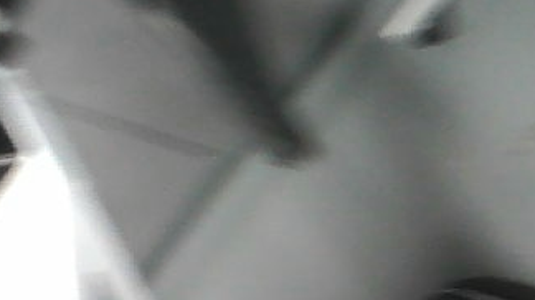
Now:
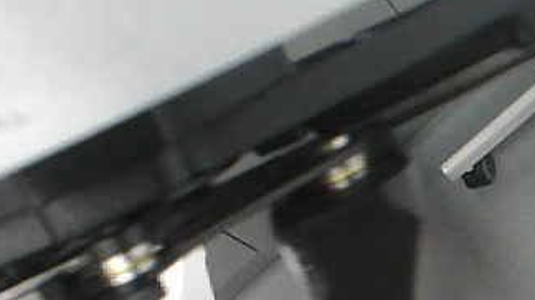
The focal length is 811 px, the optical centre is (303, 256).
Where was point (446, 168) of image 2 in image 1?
[391, 31]
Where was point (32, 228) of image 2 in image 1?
out of view
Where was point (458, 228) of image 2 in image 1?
[415, 93]
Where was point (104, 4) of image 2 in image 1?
out of view
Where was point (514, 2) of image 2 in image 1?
out of view
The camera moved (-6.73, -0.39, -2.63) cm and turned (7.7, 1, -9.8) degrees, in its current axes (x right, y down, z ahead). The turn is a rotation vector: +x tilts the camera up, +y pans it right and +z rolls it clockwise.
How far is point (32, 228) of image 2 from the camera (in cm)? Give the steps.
Same point in image 1: out of view, so can't triangulate
Depth by eye ≈ 12.5 cm
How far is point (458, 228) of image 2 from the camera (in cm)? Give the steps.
Same point in image 1: (415, 93)
Lens distortion: small
With the camera's turn undone = (415, 93) rotated by (-7.7, -1, 9.8) degrees = (415, 224)
Parallax in x = 415 − 458 = -43 px
Pixels from centre = 415 − 303 = 112 px
Depth = (focal length × move right − pixels from centre × move ahead) / parallax = (811 × (-6.73) − 112 × (-2.63)) / (-43) = (-5458.03 − (-294.56)) / (-43) = -5163.47 / (-43) = 120.1 cm
